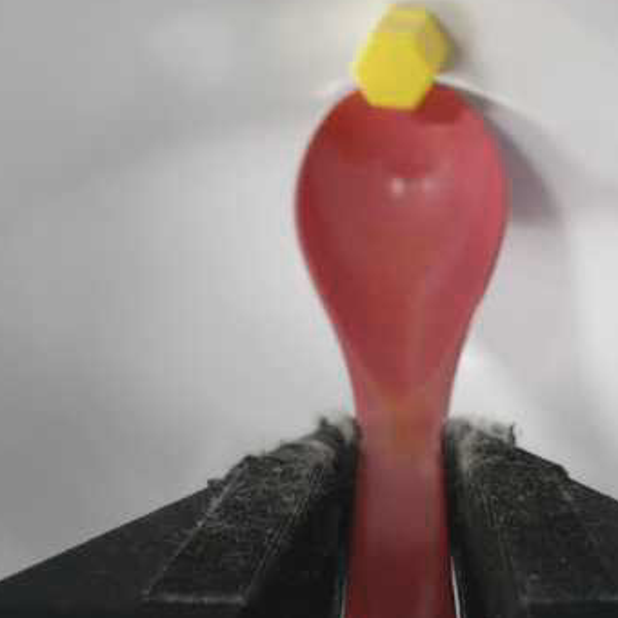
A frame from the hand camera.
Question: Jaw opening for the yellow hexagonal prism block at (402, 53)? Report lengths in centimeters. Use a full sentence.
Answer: The span of the yellow hexagonal prism block at (402, 53) from edge to edge is 1.4 centimeters.

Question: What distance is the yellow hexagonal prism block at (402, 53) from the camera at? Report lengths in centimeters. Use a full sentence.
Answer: The distance between the lens and the yellow hexagonal prism block at (402, 53) is 20.5 centimeters.

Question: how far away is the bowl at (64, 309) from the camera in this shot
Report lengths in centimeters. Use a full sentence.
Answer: The camera is separated from the bowl at (64, 309) by 22.7 centimeters.

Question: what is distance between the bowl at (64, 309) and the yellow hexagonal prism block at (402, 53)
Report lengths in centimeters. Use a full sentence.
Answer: The actual distance between the bowl at (64, 309) and the yellow hexagonal prism block at (402, 53) is close to 8.1 centimeters.

